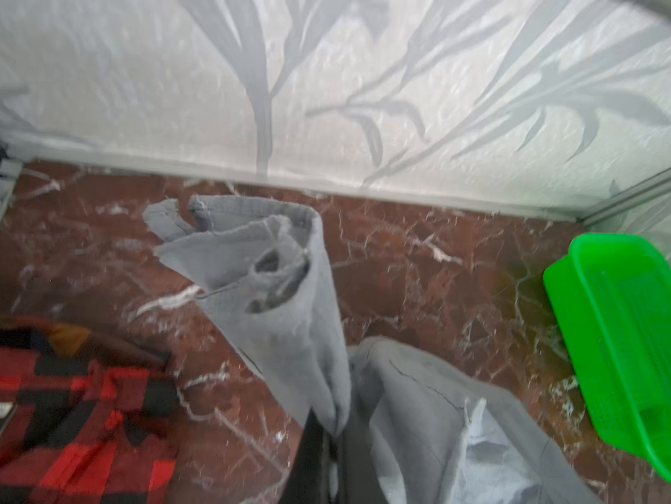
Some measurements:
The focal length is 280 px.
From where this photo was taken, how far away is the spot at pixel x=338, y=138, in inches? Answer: Roughly 18.3in from the viewpoint.
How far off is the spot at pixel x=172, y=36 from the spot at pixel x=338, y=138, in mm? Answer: Just about 245mm.
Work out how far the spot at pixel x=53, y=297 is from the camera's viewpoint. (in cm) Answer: Around 36.3cm.
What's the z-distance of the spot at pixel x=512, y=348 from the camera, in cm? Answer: Its depth is about 52.0cm.
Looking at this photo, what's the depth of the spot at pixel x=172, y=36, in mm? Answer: About 312mm.
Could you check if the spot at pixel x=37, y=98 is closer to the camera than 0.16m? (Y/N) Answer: N
